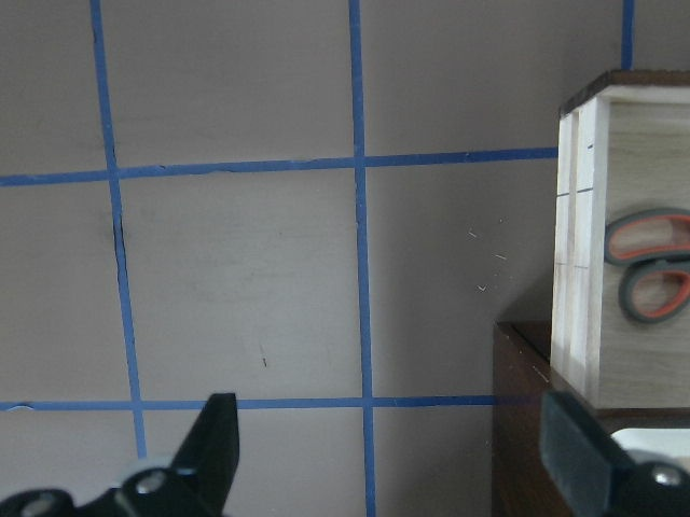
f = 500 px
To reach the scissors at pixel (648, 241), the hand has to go right.
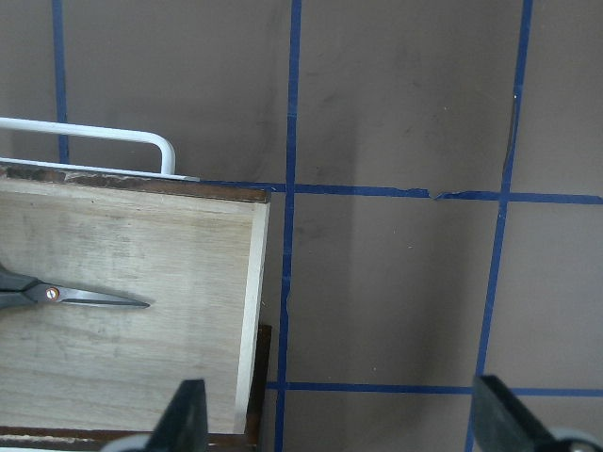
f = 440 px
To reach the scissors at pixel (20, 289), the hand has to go left.
